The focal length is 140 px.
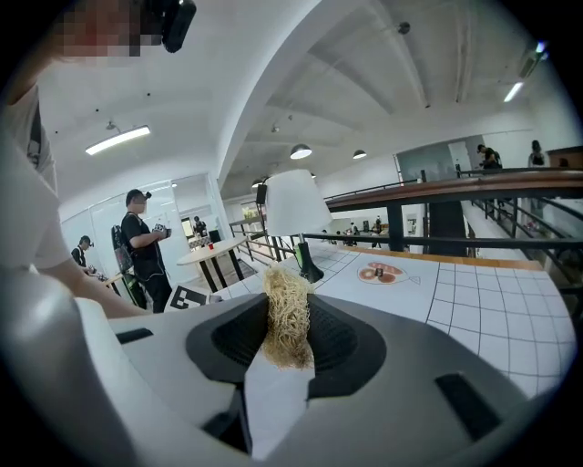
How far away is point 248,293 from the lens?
1.562ft

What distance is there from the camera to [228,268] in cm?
290.2

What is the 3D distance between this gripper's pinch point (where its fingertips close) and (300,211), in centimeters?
27.3

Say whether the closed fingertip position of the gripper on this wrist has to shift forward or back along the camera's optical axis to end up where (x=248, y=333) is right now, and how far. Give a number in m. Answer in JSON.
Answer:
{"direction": "back", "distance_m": 0.029}

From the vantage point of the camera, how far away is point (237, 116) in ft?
4.198

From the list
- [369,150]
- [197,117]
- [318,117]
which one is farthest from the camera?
[369,150]

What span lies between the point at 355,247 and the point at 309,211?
1.284 ft

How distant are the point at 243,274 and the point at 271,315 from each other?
2.666m

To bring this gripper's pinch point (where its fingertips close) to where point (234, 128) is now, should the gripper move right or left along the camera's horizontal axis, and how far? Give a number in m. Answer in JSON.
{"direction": "left", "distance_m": 0.695}

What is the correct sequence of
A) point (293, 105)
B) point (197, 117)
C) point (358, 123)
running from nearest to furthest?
point (197, 117) → point (293, 105) → point (358, 123)

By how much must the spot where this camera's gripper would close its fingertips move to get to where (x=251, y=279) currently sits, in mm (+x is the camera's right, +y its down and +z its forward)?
(-165, 169, 474)

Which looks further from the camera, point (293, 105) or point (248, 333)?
point (293, 105)

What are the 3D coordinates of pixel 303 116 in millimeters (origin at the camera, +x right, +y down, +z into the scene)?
(347, -2980, 3027)

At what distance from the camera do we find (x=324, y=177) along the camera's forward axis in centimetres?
622.3

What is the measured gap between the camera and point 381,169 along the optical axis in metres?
4.325

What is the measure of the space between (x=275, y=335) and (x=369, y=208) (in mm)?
686

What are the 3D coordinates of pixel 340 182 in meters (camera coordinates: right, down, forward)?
(2.208, -2.077, 5.775)

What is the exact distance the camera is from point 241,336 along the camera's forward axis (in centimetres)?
7.1

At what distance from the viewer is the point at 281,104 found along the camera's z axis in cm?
244.6

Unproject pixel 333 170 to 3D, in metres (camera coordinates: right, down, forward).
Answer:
(1.918, -2.638, 5.701)

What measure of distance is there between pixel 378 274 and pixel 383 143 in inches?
219.82

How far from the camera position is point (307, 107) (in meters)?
2.848

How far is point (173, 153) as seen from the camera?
7.443ft

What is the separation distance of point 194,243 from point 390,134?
24.571 ft

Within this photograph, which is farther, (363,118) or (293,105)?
(363,118)

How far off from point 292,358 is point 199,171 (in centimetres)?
356.7

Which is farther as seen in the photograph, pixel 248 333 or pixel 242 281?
pixel 242 281
